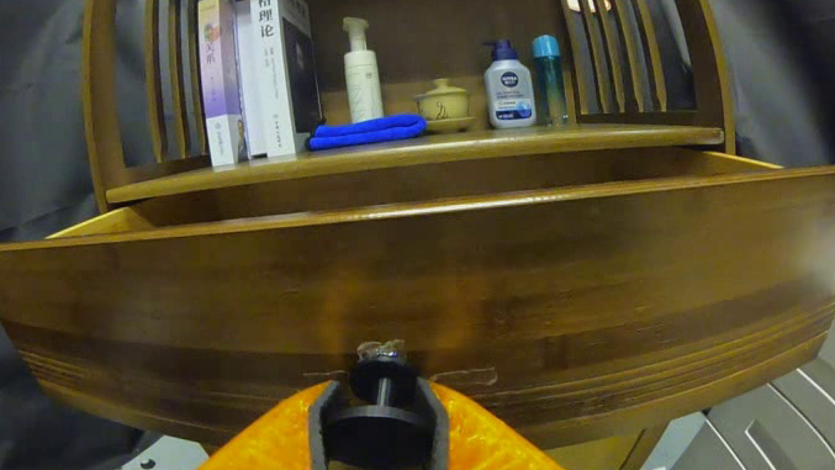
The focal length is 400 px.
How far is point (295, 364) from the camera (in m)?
0.147
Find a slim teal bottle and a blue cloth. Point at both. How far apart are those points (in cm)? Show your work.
Slim teal bottle: pixel (544, 46), depth ≈ 46.6 cm
Blue cloth: pixel (385, 128), depth ≈ 46.5 cm
Difference across the image ≈ 25.9 cm
Depth difference = 46.6 − 46.5 = 0.1 cm
Total distance = √(difference across the image² + depth difference²) = √(25.9² + 0.1²) = 25.9 cm
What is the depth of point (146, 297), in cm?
14.5
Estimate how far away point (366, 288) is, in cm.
13.5
